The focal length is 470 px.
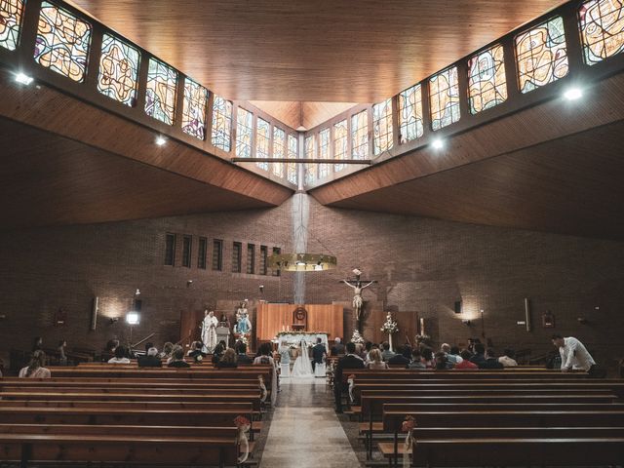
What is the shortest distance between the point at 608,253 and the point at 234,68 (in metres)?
11.0

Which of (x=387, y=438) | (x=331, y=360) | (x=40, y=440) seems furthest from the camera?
(x=331, y=360)

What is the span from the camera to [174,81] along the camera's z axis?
1308 cm

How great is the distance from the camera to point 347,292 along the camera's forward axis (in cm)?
1809

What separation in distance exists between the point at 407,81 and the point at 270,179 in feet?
22.2

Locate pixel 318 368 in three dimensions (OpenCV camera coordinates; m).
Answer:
(0.16, 3.39, 11.96)

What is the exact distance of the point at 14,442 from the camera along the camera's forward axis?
2.91 meters

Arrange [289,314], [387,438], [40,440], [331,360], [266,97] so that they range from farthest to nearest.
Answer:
[289,314], [266,97], [331,360], [387,438], [40,440]

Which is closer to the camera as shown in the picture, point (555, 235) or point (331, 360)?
point (331, 360)

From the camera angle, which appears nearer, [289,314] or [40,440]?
[40,440]

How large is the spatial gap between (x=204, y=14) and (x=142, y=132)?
12.0 ft

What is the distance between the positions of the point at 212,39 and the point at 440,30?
473 centimetres

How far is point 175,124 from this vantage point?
12734mm

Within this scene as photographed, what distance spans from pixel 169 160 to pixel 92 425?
10155mm

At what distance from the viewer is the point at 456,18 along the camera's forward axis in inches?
358

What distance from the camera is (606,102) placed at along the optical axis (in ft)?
28.6

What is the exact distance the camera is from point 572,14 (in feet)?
32.3

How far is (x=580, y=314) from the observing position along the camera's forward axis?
42.9ft

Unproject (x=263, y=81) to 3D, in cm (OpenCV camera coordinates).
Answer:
(-125, -396, 1230)

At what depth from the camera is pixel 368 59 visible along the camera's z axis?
1095 cm

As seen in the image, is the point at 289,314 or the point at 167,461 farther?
the point at 289,314

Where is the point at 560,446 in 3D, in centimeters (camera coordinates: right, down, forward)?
(147, 126, 281)

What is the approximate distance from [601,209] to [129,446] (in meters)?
11.9
